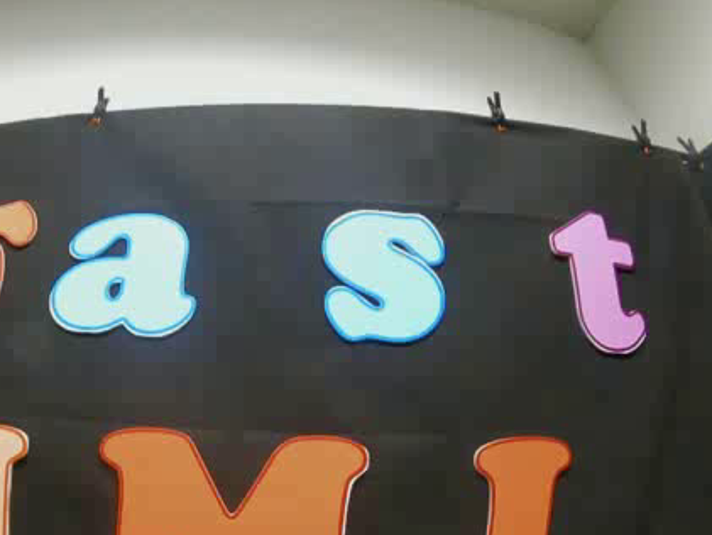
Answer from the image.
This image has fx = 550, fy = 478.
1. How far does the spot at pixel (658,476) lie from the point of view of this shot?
690 millimeters.
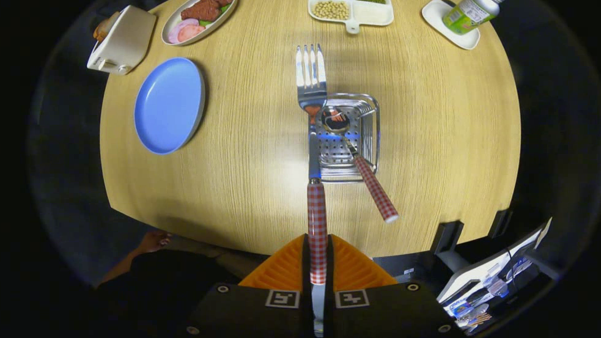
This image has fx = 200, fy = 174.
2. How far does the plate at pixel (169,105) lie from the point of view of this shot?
315 millimeters.
